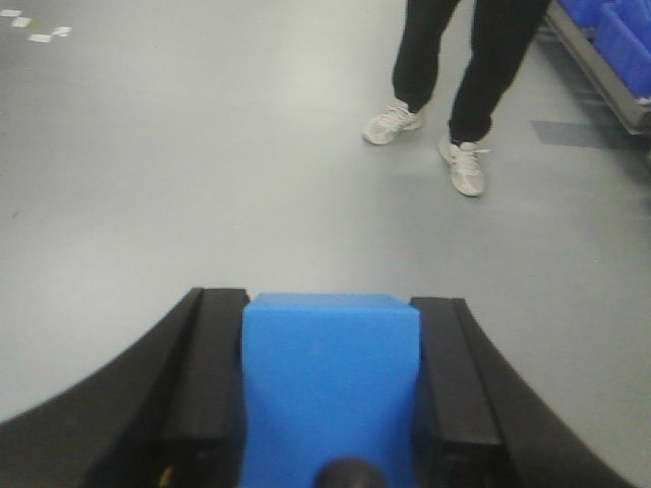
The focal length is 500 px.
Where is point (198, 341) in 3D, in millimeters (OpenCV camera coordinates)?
(-22, 23, 100)

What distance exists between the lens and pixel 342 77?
207.2 centimetres

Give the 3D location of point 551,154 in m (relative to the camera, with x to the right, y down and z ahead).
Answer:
(0.861, -0.247, 1.839)

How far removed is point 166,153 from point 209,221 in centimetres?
32.0

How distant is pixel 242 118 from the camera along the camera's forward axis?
1.80 meters

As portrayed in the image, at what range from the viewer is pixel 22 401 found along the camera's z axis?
3.410 feet

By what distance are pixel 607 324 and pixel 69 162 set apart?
152.6cm

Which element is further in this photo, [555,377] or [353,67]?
[353,67]

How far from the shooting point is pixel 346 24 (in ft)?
8.15

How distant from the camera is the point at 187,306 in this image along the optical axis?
108mm

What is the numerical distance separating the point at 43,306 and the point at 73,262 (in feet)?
0.41

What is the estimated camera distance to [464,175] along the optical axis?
1.47 m

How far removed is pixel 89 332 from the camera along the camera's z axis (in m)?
1.15

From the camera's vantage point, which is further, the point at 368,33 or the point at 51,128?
the point at 368,33

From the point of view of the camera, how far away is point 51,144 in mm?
1521

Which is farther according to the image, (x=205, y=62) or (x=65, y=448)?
(x=205, y=62)

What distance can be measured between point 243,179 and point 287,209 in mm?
187
